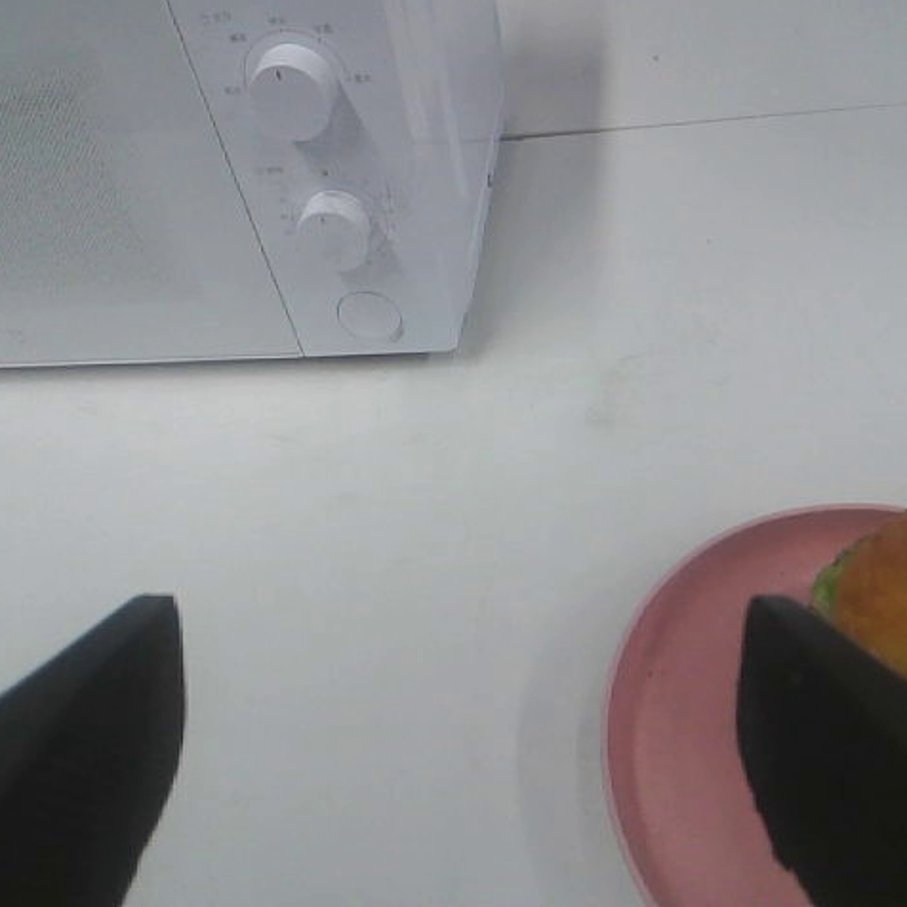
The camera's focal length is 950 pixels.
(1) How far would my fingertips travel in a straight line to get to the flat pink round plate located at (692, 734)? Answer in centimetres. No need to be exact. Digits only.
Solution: 29
